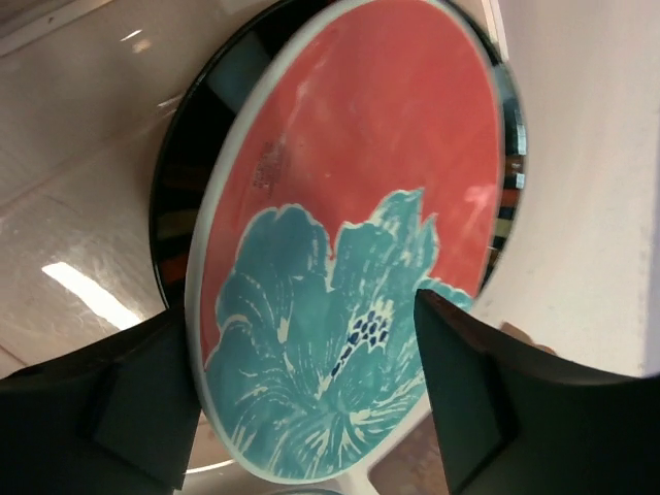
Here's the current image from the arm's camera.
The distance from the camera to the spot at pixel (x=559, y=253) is 36 cm.
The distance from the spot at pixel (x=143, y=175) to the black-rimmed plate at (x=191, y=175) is 3 cm.
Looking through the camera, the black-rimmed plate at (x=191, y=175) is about 16 cm away.
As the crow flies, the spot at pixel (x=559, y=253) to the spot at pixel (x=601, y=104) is 13 cm.
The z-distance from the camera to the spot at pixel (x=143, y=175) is 18 cm.
